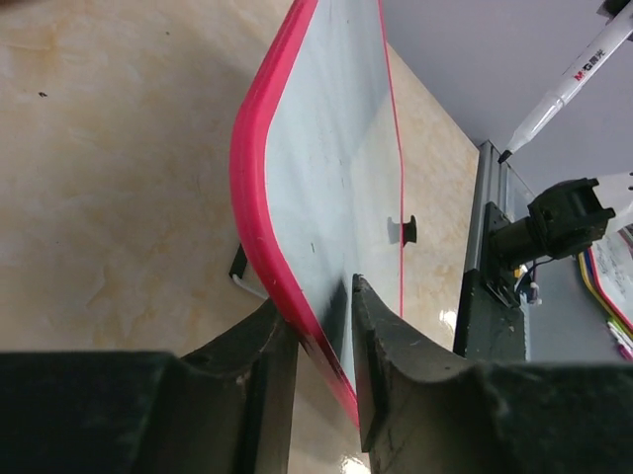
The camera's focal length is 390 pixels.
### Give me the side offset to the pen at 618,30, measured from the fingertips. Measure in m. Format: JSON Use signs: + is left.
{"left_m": -0.125}

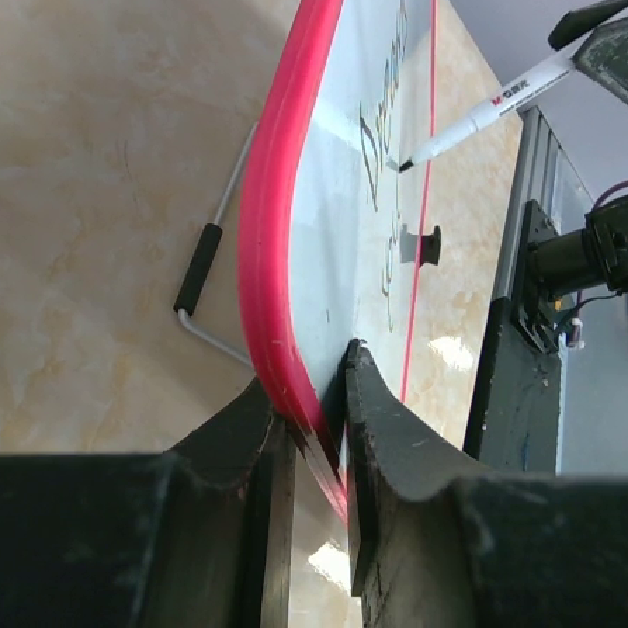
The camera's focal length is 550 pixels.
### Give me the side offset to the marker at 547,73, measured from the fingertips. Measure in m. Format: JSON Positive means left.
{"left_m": -0.089}

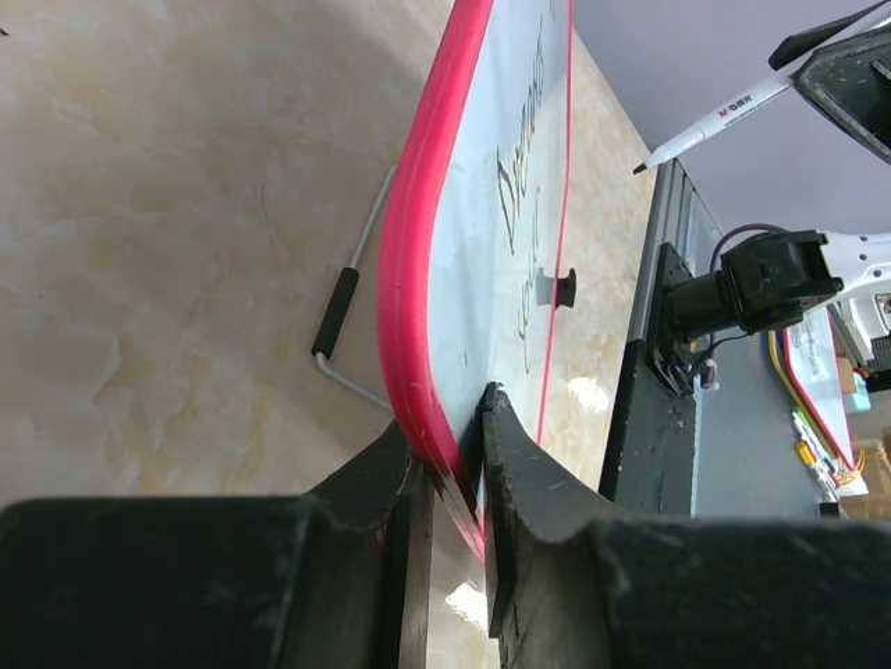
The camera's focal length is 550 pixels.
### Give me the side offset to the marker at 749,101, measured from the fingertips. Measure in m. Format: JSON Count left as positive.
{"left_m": -0.136}

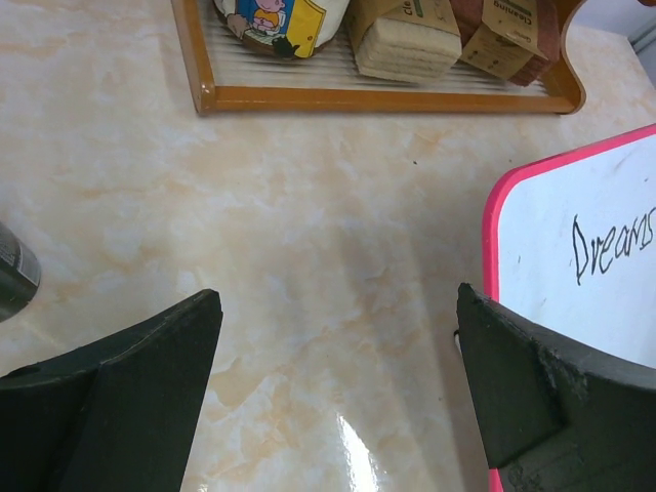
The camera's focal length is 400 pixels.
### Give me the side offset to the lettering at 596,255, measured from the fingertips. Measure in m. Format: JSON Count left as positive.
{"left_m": -0.158}

